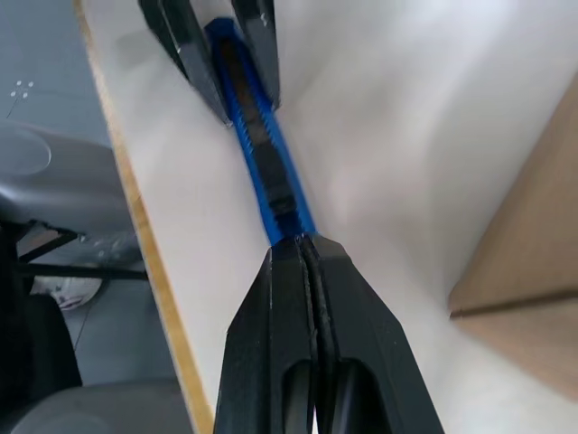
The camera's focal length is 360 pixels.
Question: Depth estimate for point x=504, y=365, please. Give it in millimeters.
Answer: 102

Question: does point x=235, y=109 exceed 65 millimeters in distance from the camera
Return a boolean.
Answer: true

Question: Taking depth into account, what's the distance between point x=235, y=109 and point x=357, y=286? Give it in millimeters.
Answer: 83

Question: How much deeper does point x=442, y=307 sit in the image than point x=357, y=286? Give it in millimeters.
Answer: 40

